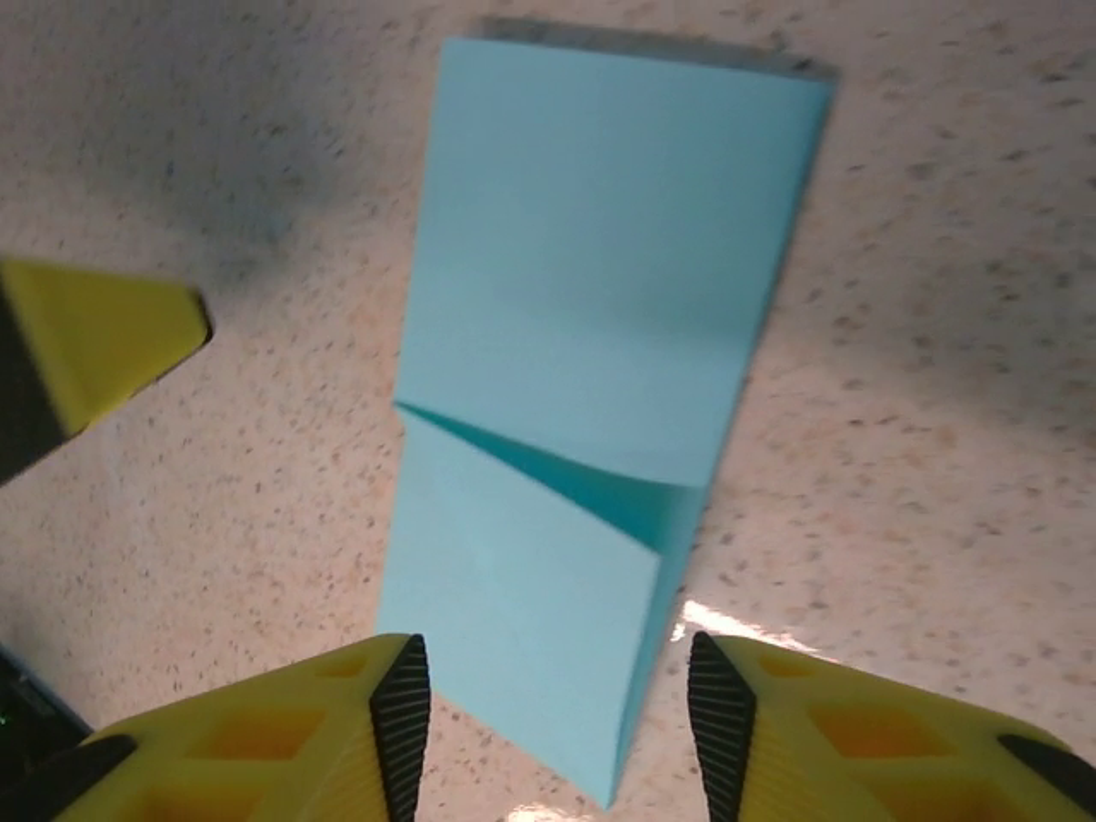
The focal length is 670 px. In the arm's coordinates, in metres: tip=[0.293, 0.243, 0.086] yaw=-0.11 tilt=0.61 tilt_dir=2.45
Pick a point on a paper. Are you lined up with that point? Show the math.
Paper: pixel (610, 197)
Spot straight below the gripper: (725, 522)
Gap right in the picture ≈ -0.030 m
Gap up in the picture ≈ 0.077 m
Picture right, in the arm's axes = (cos(yaw), sin(yaw)) = (cos(-0.11), sin(-0.11)) = (0.994, -0.110)
Picture up, in the arm's axes = (-sin(yaw), cos(yaw)) = (0.110, 0.994)
Move = gap right * picture right + gap up * picture up = -0.030 * (0.994, -0.110) + 0.077 * (0.110, 0.994) = (-0.021, 0.080) m
Target = tip + move = (0.293, 0.243) + (-0.021, 0.080) = (0.272, 0.323) m
Distance to move = sqrt((-0.021)^2 + 0.080^2) = 0.083 m
Lined up (within 0.02 m)? 0.083 >= 0.02, so no
